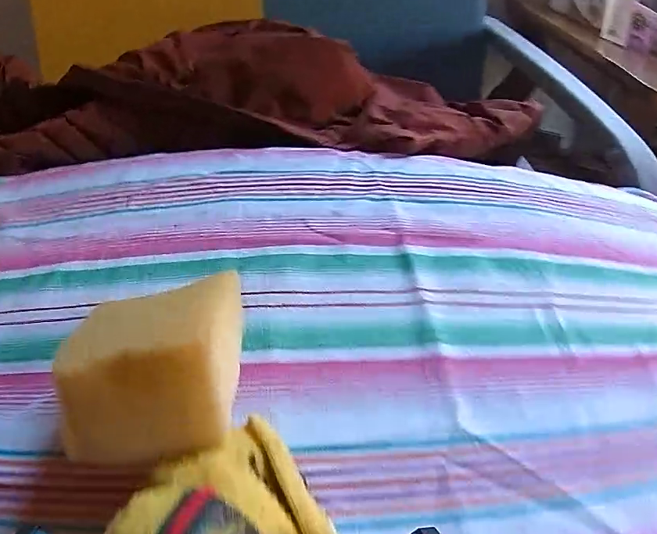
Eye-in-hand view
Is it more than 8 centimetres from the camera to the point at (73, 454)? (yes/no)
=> yes
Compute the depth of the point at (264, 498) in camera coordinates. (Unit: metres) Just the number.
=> 0.112
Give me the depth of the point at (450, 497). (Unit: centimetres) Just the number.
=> 15.9
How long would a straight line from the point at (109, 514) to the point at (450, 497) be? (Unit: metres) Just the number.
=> 0.125
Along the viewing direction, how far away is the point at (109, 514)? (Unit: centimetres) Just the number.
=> 13.7
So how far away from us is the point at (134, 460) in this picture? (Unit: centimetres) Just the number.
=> 12.7
